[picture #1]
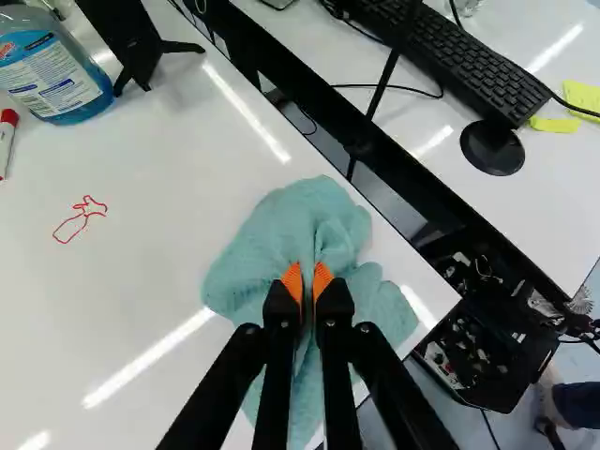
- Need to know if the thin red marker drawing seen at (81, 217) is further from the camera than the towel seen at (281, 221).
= yes
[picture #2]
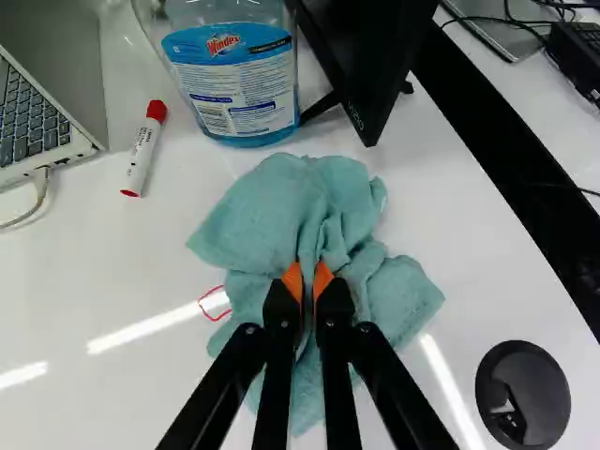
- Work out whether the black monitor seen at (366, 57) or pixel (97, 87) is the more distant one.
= pixel (97, 87)
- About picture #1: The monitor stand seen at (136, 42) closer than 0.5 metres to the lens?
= yes
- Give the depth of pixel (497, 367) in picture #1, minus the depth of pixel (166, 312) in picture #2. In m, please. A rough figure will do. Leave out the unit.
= 0.55
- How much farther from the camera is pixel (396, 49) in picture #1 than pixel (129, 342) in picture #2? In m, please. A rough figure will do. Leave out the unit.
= 0.04
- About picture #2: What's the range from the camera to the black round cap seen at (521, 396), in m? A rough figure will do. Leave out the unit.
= 0.19
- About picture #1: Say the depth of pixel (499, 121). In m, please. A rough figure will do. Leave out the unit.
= 0.30
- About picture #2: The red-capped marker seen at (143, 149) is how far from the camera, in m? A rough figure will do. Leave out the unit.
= 0.24
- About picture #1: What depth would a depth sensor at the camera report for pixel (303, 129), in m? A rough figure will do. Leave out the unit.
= 0.34
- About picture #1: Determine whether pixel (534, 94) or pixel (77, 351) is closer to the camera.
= pixel (77, 351)
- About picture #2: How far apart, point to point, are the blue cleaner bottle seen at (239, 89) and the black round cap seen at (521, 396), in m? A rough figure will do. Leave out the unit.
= 0.36
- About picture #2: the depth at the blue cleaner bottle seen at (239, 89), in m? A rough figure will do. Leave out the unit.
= 0.19
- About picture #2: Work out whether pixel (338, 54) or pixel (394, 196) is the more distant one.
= pixel (394, 196)
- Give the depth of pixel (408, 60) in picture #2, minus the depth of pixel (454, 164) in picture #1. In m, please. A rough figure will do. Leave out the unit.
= -0.16
